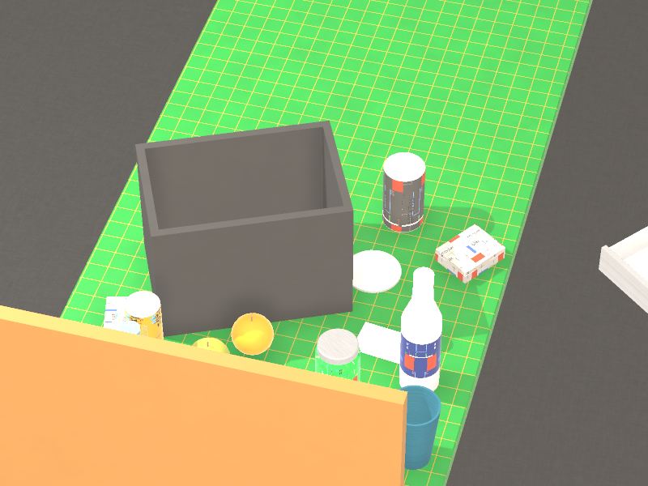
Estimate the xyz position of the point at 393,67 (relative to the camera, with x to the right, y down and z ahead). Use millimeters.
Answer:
(120, -304, 3672)

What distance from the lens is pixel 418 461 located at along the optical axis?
3040 mm

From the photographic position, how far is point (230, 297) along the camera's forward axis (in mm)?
3201

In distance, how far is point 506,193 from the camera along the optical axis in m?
3.453

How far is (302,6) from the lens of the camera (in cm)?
379.0

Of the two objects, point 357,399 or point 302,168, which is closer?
point 357,399

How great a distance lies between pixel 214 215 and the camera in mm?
3336

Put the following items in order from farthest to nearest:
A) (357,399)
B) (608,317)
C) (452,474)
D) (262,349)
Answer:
1. (608,317)
2. (452,474)
3. (262,349)
4. (357,399)

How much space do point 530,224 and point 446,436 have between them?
5.282ft

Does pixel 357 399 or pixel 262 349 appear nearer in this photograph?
pixel 357 399

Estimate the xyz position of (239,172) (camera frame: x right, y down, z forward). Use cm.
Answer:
(-13.1, -11.0, 327.9)

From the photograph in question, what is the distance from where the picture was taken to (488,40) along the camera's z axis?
3721 millimetres

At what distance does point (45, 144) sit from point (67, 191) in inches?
6.54

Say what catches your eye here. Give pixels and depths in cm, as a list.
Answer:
- can (403, 192): 332.2 cm
- bottle (420, 334): 305.7 cm

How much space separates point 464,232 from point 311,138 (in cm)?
30.0

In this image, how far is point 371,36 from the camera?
12.237ft

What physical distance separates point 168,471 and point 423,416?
1.769ft

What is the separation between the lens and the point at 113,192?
15.506 feet
